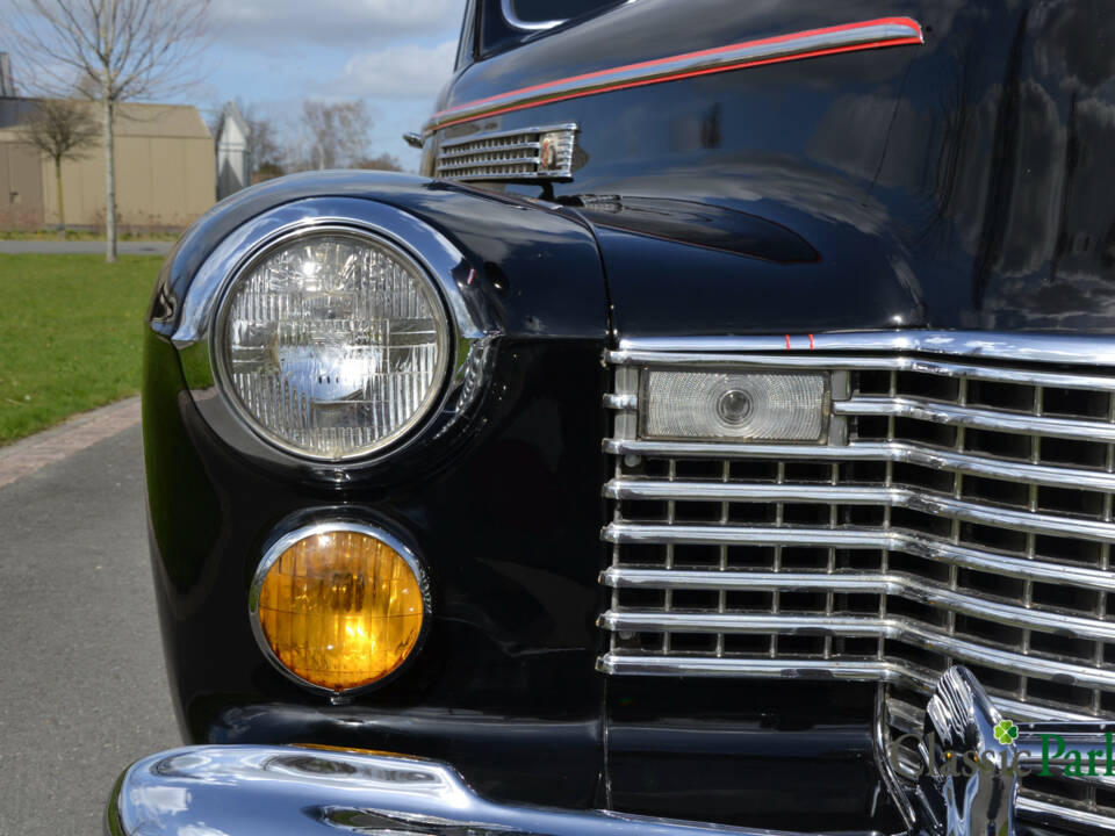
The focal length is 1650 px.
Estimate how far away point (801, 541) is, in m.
1.249
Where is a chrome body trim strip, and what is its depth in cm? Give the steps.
Pixel: (691, 66)
Edges: (423, 129), (918, 24)
Span in pixels = sqrt((918 - 423)^2 + (129 - 24)^2) = 506 px
Actual span ≈ 49.9 cm
Depth = focal length * actual span / span in pixels = 1650 * 49.9 / 506 = 162.7 cm
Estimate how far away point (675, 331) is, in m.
1.251
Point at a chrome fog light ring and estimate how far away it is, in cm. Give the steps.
Pixel: (331, 532)
Edges: (324, 509), (347, 699)
Span in pixels = sqrt((347 - 324)^2 + (699 - 509)^2) = 191 px
Actual span ≈ 14.5 cm
Depth = focal length * actual span / span in pixels = 1650 * 14.5 / 191 = 125.3 cm
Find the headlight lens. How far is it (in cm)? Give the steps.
Pixel: (333, 345)
Edges: (215, 345), (450, 343)
Span in pixels = sqrt((450 - 215)^2 + (345 - 343)^2) = 235 px
Actual span ≈ 17.8 cm
Depth = focal length * actual span / span in pixels = 1650 * 17.8 / 235 = 125.0 cm
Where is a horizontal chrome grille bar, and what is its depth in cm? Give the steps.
Pixel: (817, 672)
Edges: (604, 655), (1092, 714)
Span in pixels = sqrt((1092 - 604)^2 + (714 - 655)^2) = 492 px
Actual span ≈ 37.8 cm
Depth = focal length * actual span / span in pixels = 1650 * 37.8 / 492 = 126.8 cm
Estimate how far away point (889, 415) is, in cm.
123.9
